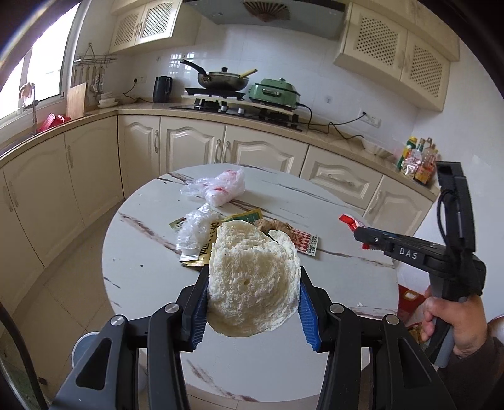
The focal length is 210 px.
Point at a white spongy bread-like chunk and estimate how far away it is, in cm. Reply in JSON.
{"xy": [252, 281], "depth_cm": 9.7}
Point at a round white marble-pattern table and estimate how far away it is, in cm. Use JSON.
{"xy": [142, 271], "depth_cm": 28.3}
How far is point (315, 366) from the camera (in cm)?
21.5
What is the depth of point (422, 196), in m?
0.889
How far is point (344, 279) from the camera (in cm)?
35.5
